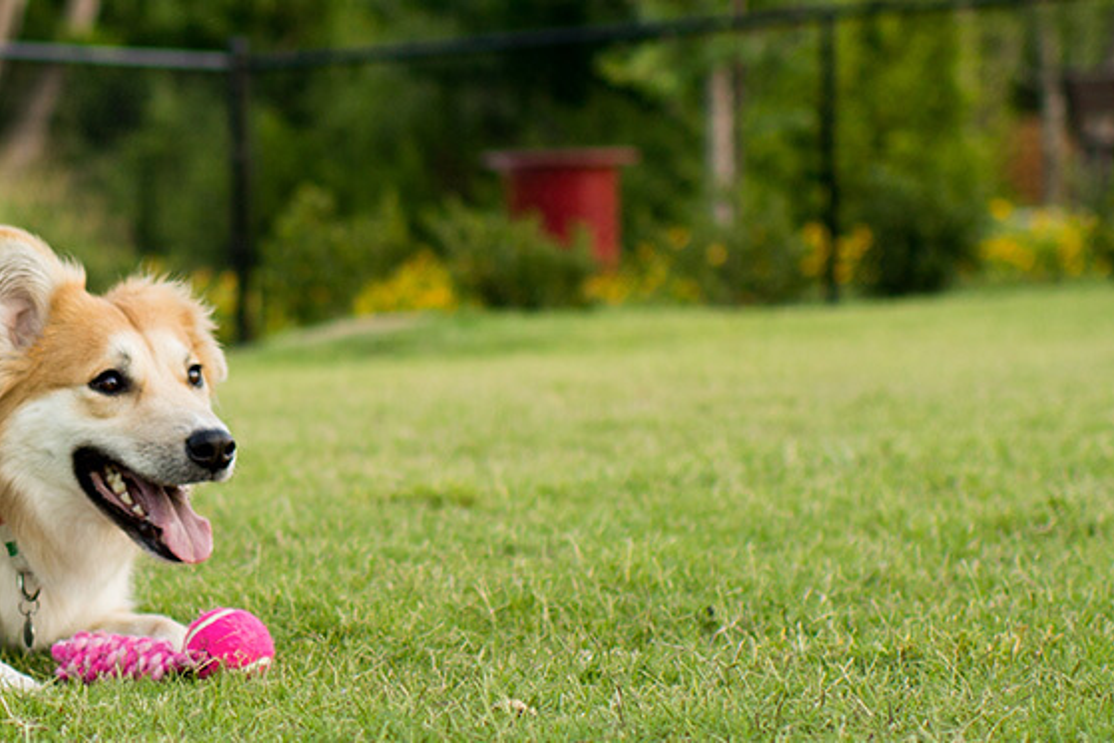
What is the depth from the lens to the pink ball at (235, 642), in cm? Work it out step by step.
Opposite edges: (184, 645), (275, 645)
Actual size across the view ≈ 18.7 cm
Size in pixels = 275 - 184 = 91 px
Focal length ≈ 1540 px
Distance = focal length × actual size / size in pixels = 1540 × 18.7 / 91 = 316.5 cm
